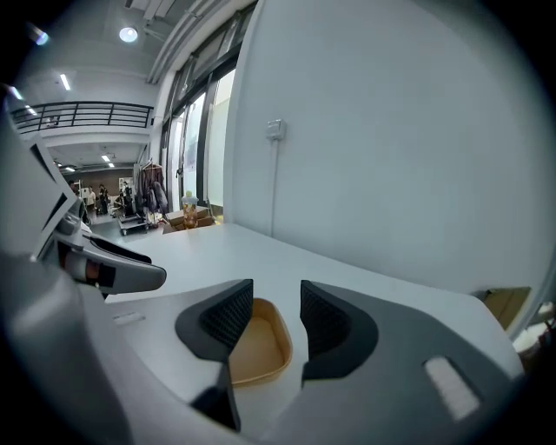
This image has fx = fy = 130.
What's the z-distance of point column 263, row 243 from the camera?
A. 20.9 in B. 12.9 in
A
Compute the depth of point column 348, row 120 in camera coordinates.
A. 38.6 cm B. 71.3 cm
A
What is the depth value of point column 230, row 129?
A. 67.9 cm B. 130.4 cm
A
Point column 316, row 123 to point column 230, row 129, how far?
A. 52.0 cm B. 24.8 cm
A
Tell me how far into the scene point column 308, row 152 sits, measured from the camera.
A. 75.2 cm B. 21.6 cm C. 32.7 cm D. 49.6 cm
D
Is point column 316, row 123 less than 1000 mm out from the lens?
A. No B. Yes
B
